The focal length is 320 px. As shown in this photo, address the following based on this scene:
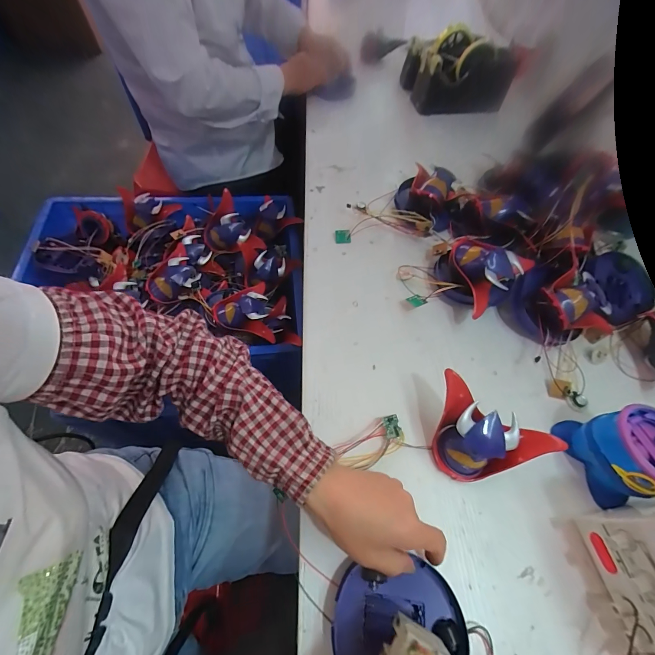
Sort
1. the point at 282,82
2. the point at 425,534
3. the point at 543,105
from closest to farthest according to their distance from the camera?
1. the point at 425,534
2. the point at 282,82
3. the point at 543,105

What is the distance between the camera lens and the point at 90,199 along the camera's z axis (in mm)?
698

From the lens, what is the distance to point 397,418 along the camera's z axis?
383mm

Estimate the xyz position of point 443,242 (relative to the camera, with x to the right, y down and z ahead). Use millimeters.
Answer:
(179, -132, 501)

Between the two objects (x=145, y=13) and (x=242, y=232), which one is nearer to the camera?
(x=145, y=13)

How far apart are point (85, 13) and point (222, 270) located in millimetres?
1654

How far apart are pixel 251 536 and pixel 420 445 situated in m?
0.27

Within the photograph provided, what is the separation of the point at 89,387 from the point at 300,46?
2.758 ft

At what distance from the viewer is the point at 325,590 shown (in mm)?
302

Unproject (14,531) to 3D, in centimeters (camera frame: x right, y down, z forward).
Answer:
(-17.8, 11.7, 18.5)

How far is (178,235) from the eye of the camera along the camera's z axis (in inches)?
24.43

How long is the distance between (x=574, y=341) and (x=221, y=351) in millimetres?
462

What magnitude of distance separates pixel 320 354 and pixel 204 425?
17.1 centimetres

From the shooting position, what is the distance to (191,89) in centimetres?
56.5

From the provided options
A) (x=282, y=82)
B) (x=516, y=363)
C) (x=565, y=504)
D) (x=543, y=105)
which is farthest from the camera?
(x=543, y=105)

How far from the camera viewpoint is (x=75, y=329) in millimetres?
235

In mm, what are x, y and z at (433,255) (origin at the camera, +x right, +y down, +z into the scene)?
(163, -110, 497)

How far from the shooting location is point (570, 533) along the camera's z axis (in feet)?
1.11

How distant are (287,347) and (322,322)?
14.5 centimetres

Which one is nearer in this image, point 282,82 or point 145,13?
point 145,13

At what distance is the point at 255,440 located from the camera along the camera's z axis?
11.31 inches

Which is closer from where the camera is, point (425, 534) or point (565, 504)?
point (425, 534)

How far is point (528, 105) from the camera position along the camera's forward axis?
2.504 ft
